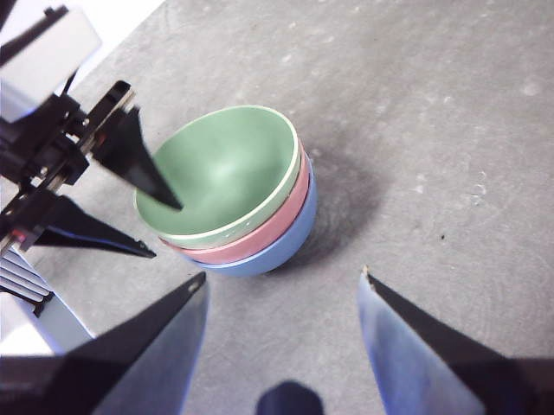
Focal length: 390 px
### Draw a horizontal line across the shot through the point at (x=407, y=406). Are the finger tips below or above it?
The finger tips appear above the point at (x=407, y=406) in the shot.

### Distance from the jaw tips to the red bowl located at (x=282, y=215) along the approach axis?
Close to 15.6 cm.

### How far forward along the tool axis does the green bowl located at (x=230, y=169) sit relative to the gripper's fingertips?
26.9 cm more.

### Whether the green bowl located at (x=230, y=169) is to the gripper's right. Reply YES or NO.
NO

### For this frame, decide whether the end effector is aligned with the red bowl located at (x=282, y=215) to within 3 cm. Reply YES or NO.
NO

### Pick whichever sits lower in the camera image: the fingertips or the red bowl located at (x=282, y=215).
In the camera image, the fingertips appear lower than the red bowl located at (x=282, y=215).

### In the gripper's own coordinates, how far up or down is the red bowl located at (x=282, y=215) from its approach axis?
Go 4.1 cm down.

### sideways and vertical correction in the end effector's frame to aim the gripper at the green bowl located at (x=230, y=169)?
Move 5.4 cm left and 3.7 cm down.

